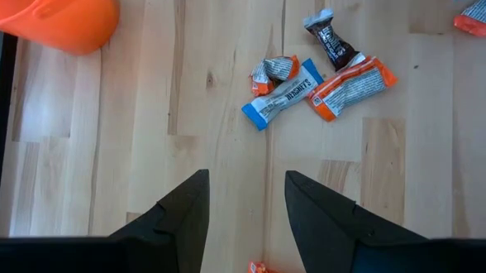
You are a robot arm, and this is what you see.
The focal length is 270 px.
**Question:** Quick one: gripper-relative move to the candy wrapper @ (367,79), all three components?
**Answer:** 13.8 centimetres to the right, 1.6 centimetres up and 18.3 centimetres forward

